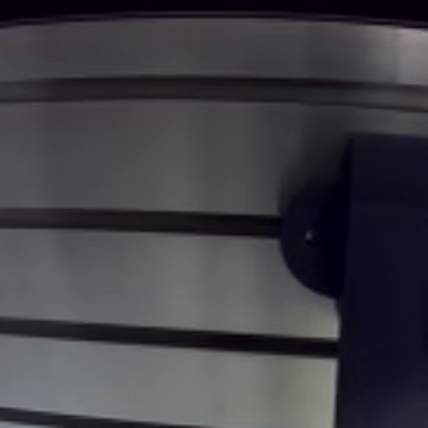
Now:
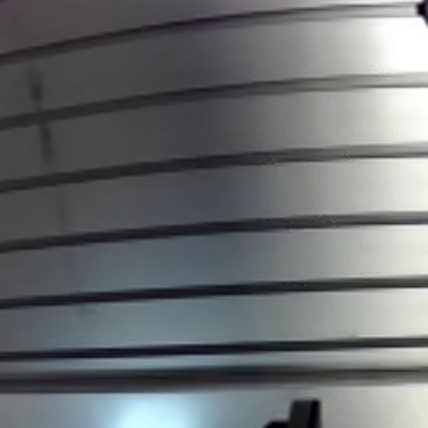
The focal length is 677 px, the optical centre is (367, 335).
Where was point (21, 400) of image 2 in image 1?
out of view
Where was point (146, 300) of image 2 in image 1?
out of view
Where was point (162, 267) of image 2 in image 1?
out of view
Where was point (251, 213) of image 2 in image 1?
out of view
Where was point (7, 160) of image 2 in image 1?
out of view
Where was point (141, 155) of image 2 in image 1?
out of view
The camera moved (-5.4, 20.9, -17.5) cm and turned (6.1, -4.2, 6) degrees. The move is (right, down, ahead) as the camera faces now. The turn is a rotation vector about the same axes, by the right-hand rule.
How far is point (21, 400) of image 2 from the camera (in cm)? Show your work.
In image 1: out of view, so can't triangulate
Estimated depth ≈ 53.7 cm
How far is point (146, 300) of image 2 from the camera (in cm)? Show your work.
In image 1: out of view, so can't triangulate
Estimated depth ≈ 51.1 cm
